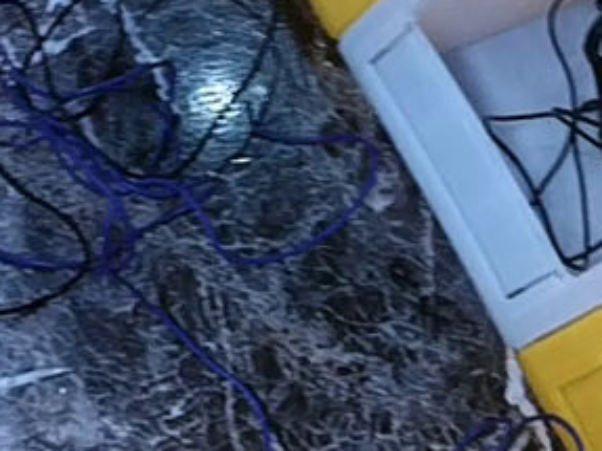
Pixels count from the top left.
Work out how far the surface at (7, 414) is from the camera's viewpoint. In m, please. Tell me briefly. Roughly 0.226 m.
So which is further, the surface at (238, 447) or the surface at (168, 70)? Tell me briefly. the surface at (168, 70)
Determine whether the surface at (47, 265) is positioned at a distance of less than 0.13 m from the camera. No.
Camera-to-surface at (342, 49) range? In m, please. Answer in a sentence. The surface at (342, 49) sits about 0.242 m away.
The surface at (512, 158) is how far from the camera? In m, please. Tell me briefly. 0.260 m.
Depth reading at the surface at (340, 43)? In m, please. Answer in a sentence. I'd estimate 0.243 m.
